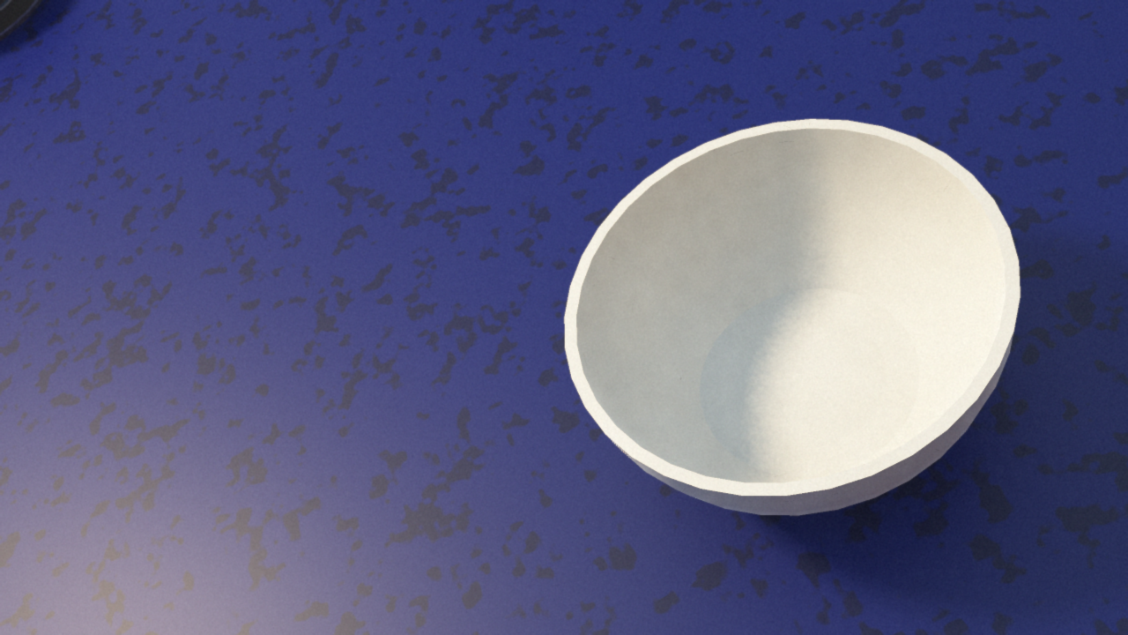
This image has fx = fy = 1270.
Input: Quick one: depth of the point at column 556, row 311?
(A) 36.7 centimeters (B) 177.2 centimeters (C) 80.6 centimeters (D) 389.6 centimeters
Output: A
Input: For this image, determine the depth of the bowl at column 794, row 315.
(A) 33.5 centimeters (B) 19.7 centimeters
Output: A
Input: The point at column 852, row 214 is less than 76 centimeters from camera, true?
(A) No (B) Yes
Output: B
